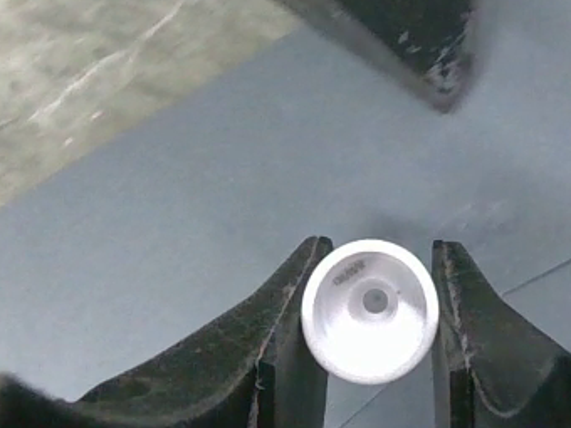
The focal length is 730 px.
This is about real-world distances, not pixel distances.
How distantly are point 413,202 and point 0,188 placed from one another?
99mm

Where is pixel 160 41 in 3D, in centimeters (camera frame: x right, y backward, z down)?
(-3.0, -18.6, -4.3)

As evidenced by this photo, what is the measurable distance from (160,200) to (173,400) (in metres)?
0.112

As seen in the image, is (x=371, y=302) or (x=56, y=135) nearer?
(x=371, y=302)

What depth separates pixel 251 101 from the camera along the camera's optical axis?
7.19 inches

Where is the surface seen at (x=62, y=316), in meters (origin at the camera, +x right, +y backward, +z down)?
(-0.051, -0.185, 0.024)

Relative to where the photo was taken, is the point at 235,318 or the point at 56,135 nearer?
the point at 235,318

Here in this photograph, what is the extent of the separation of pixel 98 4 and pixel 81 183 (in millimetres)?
45

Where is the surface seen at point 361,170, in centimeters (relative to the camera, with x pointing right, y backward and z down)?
(1.9, -17.9, -1.1)

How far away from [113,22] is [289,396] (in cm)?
12.1

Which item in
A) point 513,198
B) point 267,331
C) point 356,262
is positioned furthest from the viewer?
point 513,198

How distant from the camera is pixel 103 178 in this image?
0.185 meters

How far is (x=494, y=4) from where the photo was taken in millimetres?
178

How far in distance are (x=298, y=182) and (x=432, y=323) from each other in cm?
7.1

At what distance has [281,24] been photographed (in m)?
0.183

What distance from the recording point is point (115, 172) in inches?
7.28

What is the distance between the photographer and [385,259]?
0.393 ft

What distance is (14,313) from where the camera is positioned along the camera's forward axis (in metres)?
0.186

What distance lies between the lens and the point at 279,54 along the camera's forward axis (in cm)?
18.2

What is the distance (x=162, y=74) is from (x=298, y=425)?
10.6 cm

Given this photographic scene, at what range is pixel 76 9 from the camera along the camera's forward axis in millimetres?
188

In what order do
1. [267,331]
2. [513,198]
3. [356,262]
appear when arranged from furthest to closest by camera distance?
[513,198] → [356,262] → [267,331]

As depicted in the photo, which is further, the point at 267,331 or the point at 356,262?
the point at 356,262
